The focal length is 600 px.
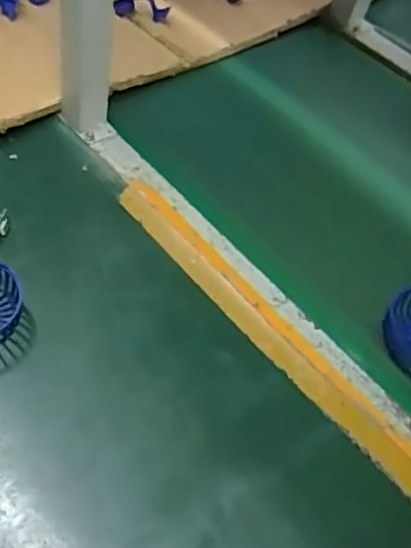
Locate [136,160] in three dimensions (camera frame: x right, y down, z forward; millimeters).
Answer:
(-75, -117, 641)

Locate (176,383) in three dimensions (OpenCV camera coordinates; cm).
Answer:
(-2.5, 9.2, 48.8)

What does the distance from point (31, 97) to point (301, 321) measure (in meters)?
0.374

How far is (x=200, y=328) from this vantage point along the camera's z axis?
0.526 m

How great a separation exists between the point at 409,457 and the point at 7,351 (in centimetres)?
33.0

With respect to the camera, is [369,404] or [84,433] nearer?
[84,433]

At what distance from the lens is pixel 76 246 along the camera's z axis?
1.852 feet

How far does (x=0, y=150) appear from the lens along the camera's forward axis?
62.3 cm

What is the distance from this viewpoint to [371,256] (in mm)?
635

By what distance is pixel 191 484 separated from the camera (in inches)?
17.15

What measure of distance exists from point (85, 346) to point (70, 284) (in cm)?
6.6

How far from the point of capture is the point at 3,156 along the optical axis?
62.1 cm

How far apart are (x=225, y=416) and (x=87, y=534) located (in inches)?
5.55

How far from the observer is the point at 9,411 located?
45.0 centimetres

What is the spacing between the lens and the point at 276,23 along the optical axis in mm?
824

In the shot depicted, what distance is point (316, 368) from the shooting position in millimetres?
518

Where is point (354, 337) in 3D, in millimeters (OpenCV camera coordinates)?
(136, 63, 586)

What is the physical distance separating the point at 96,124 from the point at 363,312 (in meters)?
0.341

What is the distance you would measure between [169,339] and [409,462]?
0.688 ft
